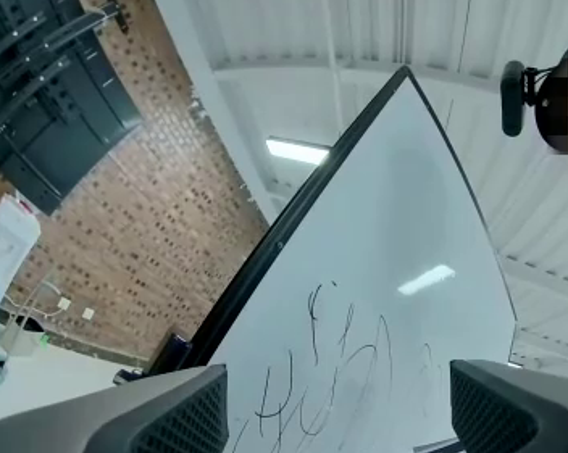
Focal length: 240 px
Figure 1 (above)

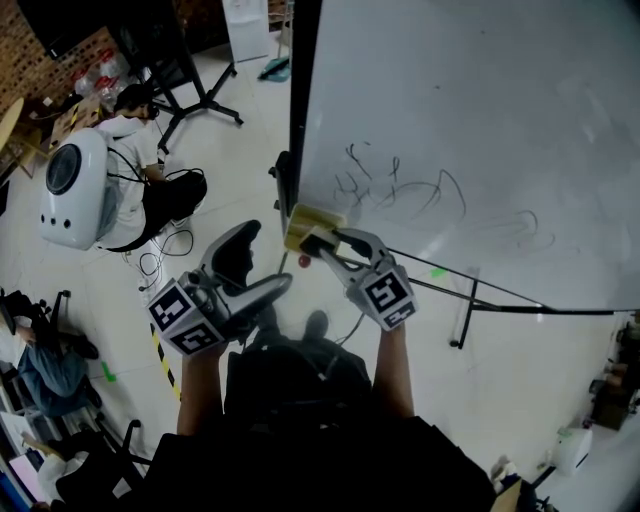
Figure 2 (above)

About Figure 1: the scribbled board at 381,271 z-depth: 0.31 m
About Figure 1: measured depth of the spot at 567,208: 1.15 m
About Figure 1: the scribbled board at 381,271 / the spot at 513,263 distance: 2.94 m
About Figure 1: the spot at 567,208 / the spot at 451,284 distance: 2.09 m
